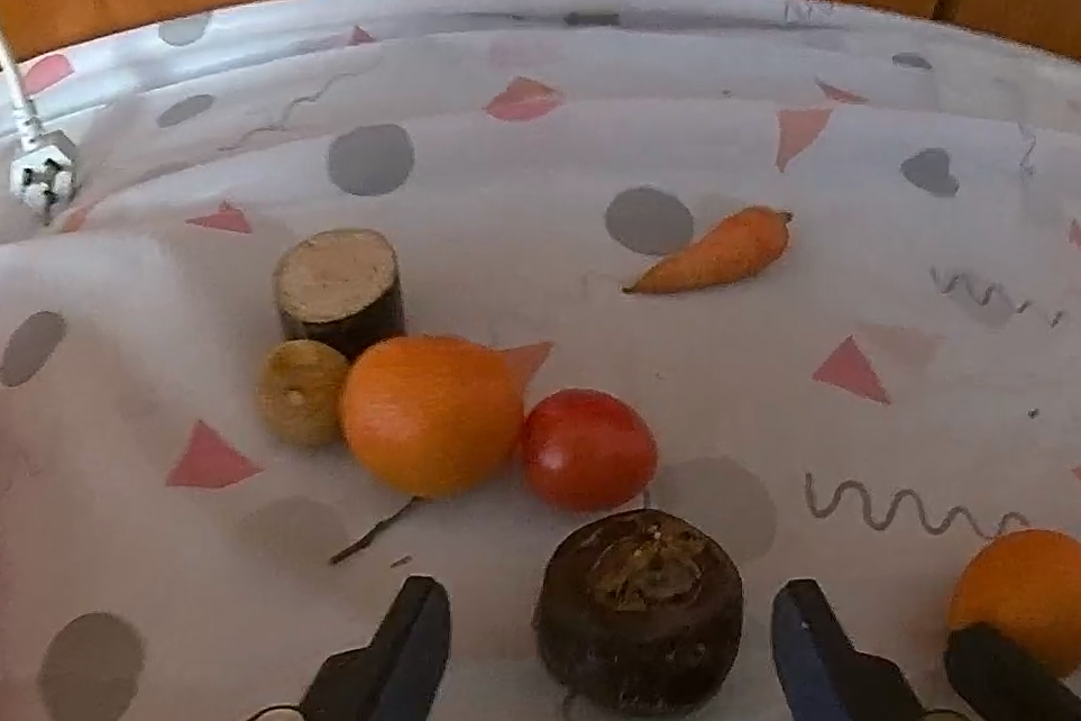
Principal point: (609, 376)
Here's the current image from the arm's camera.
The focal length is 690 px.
**I need the 3D location of the dark cut cylinder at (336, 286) in the camera's coordinate frame (x right, y down, z forward). What is it in centimeters?**
(-7.0, -3.1, 16.6)

